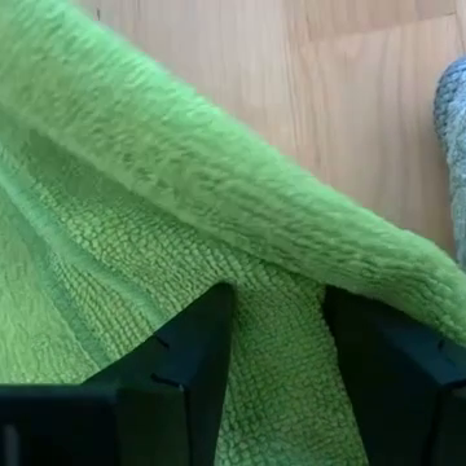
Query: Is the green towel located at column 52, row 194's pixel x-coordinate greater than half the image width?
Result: no
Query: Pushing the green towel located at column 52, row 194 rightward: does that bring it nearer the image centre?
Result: yes
